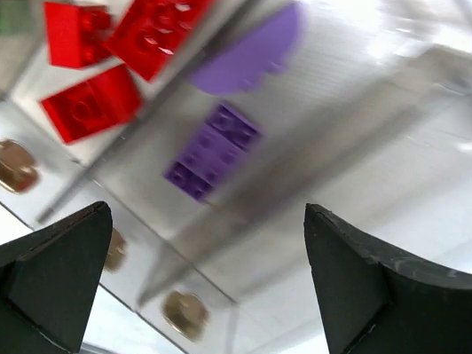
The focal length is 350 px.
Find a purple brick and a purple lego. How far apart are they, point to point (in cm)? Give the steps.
Purple brick: pixel (226, 119), depth ≈ 19.6 cm
Purple lego: pixel (238, 70), depth ≈ 17.1 cm
Difference across the image ≈ 2.1 cm
Depth difference = 19.6 - 17.1 = 2.5 cm
Straight-line distance = √(difference across the image² + depth difference²) = √(2.1² + 2.5²) = 3.3 cm
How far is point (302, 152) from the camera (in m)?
0.219
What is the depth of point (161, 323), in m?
0.230
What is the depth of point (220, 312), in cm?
27.1
